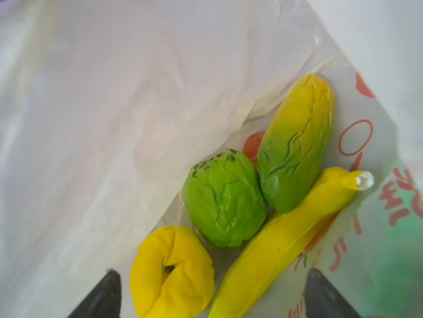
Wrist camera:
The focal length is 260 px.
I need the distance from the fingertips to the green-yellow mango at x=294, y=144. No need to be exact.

Distance is 5 in.

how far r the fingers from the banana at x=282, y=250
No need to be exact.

The banana at x=282, y=250 is 5 in away.

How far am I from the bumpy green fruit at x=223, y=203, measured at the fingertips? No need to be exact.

I'd put it at 4 in.

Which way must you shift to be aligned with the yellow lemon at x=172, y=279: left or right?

Left, I think.

